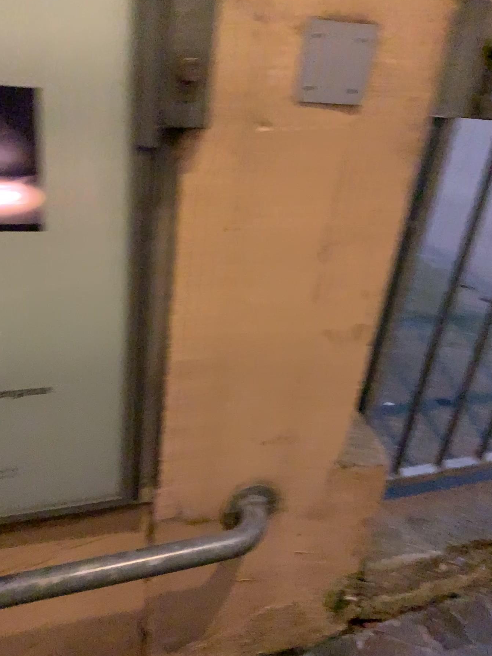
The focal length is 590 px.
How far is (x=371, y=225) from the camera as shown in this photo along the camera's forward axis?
2.65 feet

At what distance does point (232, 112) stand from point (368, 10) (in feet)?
0.65

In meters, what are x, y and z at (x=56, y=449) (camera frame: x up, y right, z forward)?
(-0.17, -0.26, 0.82)

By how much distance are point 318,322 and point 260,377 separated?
0.39 feet

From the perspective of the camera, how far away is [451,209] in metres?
2.77

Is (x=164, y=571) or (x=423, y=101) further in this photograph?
(x=164, y=571)

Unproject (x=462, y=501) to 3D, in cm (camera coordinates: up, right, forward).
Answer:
(-43, 53, 146)

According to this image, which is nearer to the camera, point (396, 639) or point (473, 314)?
point (396, 639)

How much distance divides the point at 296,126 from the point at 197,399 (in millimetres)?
407

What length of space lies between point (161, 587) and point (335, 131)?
821mm

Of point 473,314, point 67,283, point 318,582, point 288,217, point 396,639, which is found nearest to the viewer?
point 67,283

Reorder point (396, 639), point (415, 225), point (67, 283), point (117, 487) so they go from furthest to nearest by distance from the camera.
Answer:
point (396, 639) > point (415, 225) > point (117, 487) > point (67, 283)

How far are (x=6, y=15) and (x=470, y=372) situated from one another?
1.84 metres

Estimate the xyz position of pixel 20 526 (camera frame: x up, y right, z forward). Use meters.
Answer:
(-0.30, -0.34, 0.89)

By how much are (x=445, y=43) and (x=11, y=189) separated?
60cm

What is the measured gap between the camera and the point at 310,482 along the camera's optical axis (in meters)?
1.05

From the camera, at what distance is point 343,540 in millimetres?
1175

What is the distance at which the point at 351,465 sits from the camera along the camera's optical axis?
3.57 ft

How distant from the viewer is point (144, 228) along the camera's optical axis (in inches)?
28.3

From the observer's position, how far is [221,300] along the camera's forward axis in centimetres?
79

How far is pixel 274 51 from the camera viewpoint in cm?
65

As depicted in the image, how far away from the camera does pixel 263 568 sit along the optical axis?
1.13 meters

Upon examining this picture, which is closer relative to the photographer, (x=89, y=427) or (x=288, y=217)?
(x=288, y=217)
